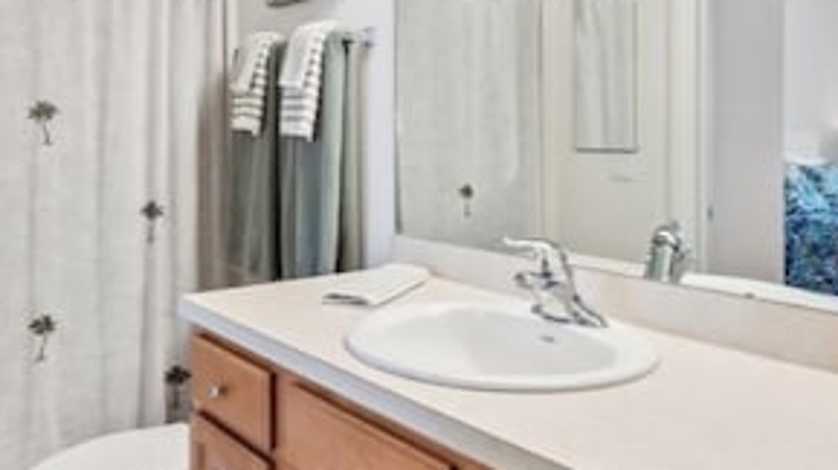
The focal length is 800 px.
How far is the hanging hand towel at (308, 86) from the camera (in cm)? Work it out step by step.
Endpoints: (314, 21), (289, 137)
Real size ≈ 30.5 cm
Size in pixels = √((314 - 289)² + (137 - 21)²) = 119 px
Distance = focal length · real size / size in pixels = 800 · 30.5 / 119 = 205.0 cm
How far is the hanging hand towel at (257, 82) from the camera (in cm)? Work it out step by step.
Endpoints: (263, 31), (239, 132)
Real size ≈ 29.5 cm
Size in pixels = √((263 - 239)² + (132 - 31)²) = 104 px
Distance = focal length · real size / size in pixels = 800 · 29.5 / 104 = 226.9 cm
